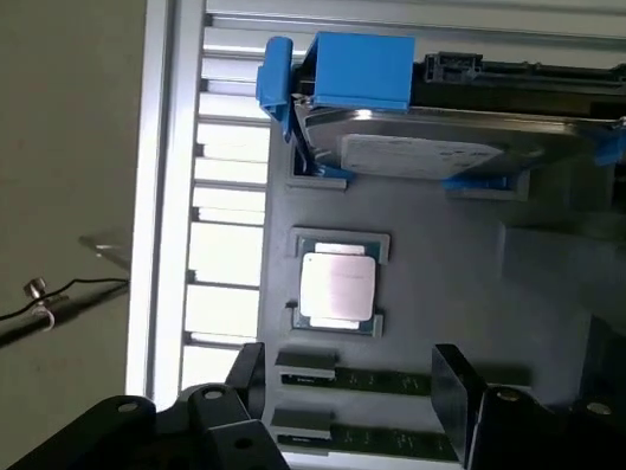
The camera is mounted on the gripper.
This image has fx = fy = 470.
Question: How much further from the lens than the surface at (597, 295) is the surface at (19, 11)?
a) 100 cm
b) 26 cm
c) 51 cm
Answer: a)

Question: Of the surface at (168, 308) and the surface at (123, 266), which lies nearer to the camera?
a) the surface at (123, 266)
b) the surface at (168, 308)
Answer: b)

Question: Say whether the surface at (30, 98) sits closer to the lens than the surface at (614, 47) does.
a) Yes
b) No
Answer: b)

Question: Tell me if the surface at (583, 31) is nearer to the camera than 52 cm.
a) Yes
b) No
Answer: a)

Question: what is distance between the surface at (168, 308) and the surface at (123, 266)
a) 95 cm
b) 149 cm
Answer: a)

